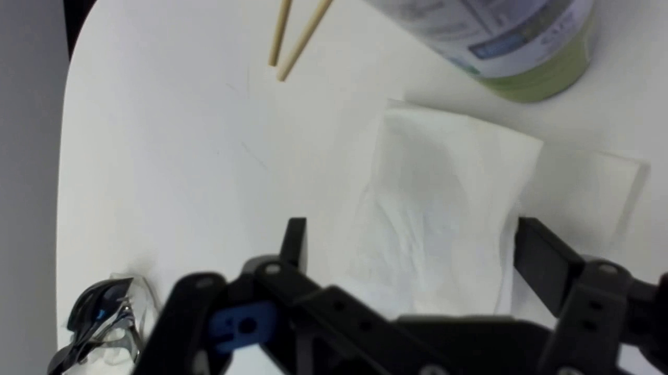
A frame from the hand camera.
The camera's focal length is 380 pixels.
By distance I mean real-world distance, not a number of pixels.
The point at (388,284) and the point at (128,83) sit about 13.1 inches from each other.
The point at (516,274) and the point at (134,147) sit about 14.0 inches from each other.
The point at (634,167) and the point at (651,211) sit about 0.7 inches from each other.
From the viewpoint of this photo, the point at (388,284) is 8.1 inches away.
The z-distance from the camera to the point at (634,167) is 6.1 inches.
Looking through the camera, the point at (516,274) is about 7.1 inches away.
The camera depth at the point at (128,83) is 15.1 inches.
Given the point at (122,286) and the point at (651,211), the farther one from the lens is the point at (122,286).
